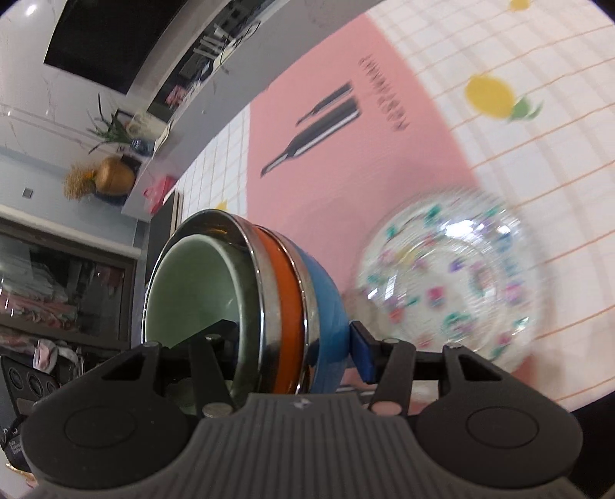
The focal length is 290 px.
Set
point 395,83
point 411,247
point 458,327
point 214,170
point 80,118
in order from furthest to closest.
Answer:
point 80,118, point 214,170, point 395,83, point 411,247, point 458,327

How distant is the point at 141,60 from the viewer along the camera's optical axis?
118.0 centimetres

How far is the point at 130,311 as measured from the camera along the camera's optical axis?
7.217 feet

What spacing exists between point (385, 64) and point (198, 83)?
61.25 inches

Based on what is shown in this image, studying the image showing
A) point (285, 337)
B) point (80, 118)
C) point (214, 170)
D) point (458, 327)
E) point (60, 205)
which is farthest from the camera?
point (60, 205)

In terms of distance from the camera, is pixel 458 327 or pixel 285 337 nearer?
pixel 285 337

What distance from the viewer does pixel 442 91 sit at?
0.769 ft

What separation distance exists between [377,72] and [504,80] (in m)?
0.168

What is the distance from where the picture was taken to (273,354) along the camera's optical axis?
0.315 ft

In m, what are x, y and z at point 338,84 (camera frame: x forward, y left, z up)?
(0.349, -0.049, 0.246)

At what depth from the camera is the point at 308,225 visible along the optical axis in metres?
0.320

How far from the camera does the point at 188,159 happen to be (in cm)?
179.2

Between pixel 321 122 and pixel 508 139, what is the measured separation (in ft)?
0.788

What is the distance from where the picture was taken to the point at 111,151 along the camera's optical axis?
1.803 meters

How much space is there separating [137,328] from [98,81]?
1848 millimetres

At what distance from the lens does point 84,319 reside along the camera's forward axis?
2185 millimetres

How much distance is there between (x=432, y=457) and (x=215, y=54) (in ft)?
5.993

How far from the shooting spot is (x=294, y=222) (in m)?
0.339

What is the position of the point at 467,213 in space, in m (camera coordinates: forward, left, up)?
(0.189, -0.122, 0.034)

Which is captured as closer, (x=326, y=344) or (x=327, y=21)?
(x=326, y=344)

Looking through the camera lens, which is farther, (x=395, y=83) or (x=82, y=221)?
(x=82, y=221)

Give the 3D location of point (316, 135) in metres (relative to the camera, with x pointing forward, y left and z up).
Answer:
(0.351, -0.017, 0.161)

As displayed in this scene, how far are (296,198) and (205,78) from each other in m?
1.477
